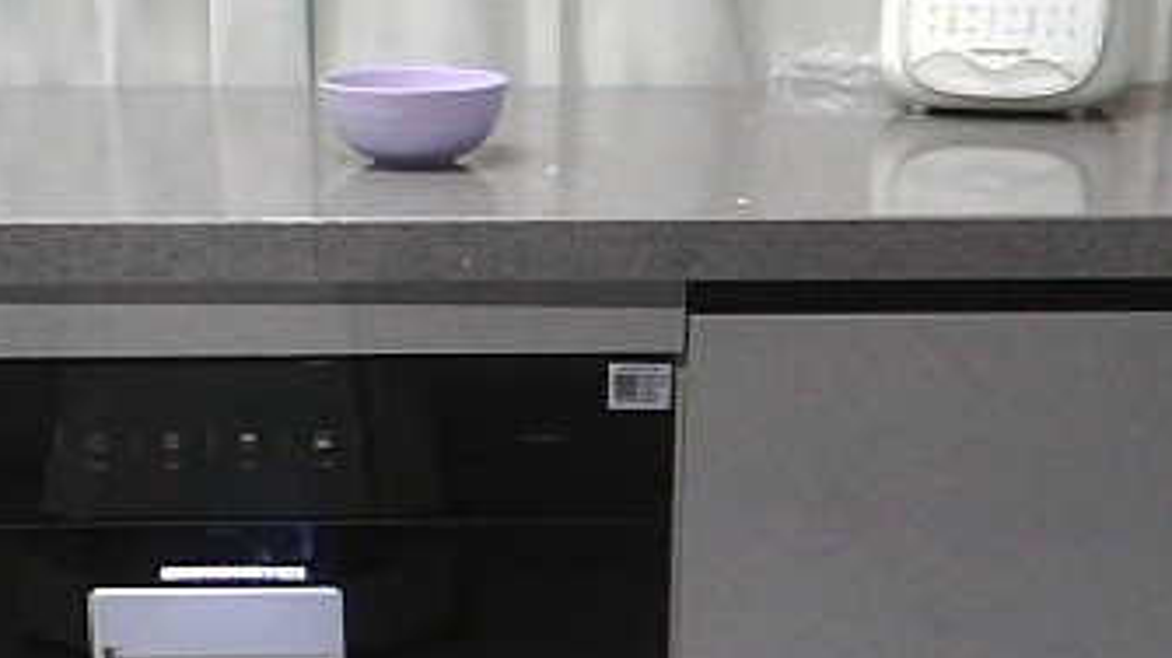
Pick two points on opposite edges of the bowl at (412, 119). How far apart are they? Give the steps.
Real span ~ 11.4 cm
Opposite edges: (330, 119), (498, 119)
Span in pixels = 498 - 330 = 168 px
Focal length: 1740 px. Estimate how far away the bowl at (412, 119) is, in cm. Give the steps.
Depth = focal length * real span / span in pixels = 1740 * 11.4 / 168 = 118.1 cm
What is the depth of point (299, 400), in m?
1.086
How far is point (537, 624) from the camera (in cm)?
113.4
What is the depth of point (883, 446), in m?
1.093
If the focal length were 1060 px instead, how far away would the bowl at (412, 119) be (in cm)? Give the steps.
Depth = focal length * real span / span in pixels = 1060 * 11.4 / 168 = 71.9 cm
